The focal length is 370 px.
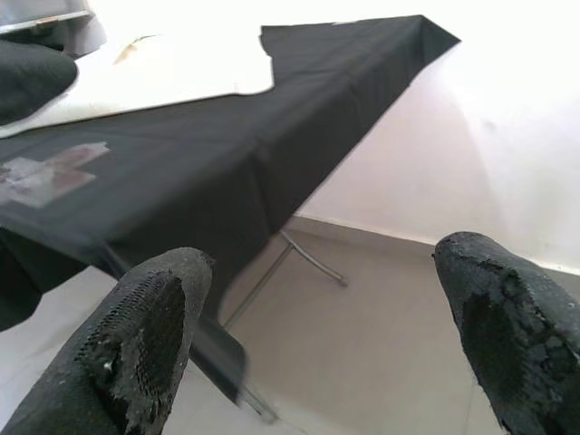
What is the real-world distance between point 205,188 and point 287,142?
0.126 meters

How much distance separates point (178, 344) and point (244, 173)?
12.00 inches

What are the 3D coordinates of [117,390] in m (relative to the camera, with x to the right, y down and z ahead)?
(-0.029, 0.029, 0.061)

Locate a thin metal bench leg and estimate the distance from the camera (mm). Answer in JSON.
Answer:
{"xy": [311, 260], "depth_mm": 996}

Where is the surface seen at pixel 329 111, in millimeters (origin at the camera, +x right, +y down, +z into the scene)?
(52, -135, 491)

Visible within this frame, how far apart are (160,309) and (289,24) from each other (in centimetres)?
92.8

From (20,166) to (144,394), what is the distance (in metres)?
0.492

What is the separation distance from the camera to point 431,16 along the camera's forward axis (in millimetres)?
722

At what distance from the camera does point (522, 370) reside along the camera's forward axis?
0.065m

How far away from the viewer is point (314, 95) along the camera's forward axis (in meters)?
0.481

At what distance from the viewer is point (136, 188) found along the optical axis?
0.339 meters

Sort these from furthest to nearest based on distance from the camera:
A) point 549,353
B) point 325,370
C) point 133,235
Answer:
point 325,370, point 133,235, point 549,353

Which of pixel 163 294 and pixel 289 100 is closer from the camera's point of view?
pixel 163 294

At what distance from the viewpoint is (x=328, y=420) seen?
796mm

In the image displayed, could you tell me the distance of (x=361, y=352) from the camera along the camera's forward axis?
2.736 feet

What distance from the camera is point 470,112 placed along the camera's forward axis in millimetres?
785

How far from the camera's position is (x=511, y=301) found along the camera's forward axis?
68 millimetres
